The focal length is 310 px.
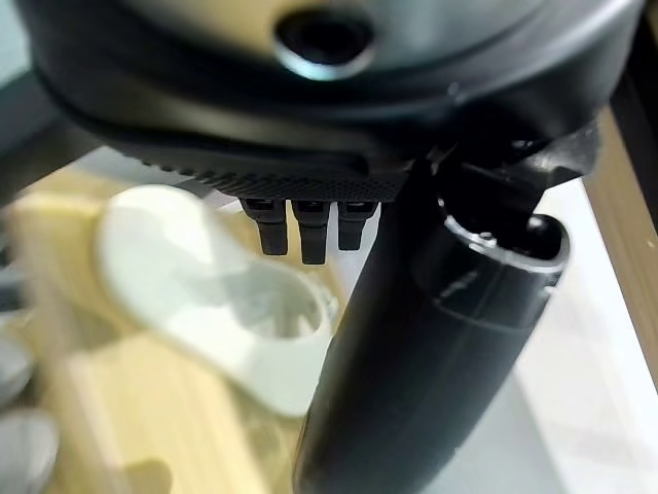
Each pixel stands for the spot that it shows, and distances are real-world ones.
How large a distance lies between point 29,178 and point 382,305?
0.164m

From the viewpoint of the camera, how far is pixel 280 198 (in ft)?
0.268

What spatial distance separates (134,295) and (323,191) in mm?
172

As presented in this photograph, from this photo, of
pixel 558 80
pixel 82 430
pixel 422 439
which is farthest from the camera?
pixel 82 430

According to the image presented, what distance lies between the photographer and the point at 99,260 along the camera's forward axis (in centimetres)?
18.4

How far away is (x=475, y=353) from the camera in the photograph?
0.187ft

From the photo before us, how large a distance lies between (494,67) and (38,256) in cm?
22.7

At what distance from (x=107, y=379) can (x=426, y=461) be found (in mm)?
180

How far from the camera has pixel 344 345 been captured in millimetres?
72

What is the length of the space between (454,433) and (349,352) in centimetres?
2.9

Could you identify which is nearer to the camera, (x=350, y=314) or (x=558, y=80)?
(x=558, y=80)

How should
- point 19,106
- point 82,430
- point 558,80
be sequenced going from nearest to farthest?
point 558,80 < point 19,106 < point 82,430

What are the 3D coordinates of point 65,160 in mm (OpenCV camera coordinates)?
(-117, -43, 129)

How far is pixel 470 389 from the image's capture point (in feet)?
0.202

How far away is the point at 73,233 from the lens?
0.181m

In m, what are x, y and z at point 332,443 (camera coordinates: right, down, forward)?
(-0.003, 0.046, 0.079)

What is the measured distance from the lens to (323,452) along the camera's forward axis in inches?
3.25

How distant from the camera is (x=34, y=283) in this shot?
0.165 meters

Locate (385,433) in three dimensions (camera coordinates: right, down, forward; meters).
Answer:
(0.009, 0.038, 0.070)

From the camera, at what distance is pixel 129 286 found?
7.43 inches

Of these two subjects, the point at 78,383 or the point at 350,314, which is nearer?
the point at 350,314

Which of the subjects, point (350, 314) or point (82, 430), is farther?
point (82, 430)
